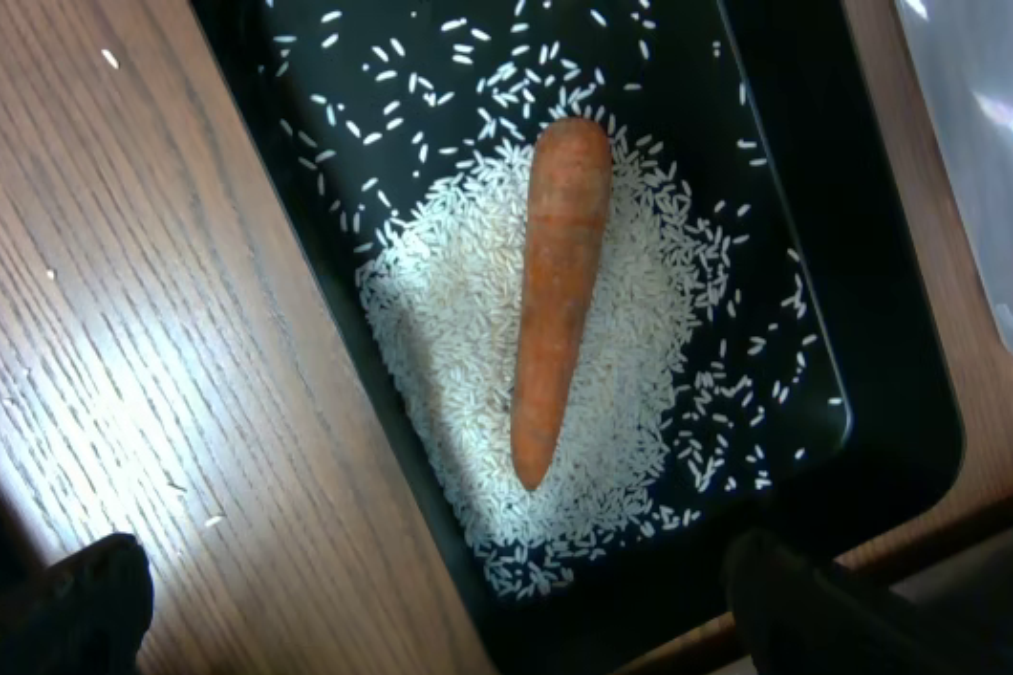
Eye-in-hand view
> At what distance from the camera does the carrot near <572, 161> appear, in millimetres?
roughly 202 mm
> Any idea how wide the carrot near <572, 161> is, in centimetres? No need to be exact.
roughly 2 cm
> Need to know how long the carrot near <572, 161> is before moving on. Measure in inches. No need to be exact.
roughly 5 in
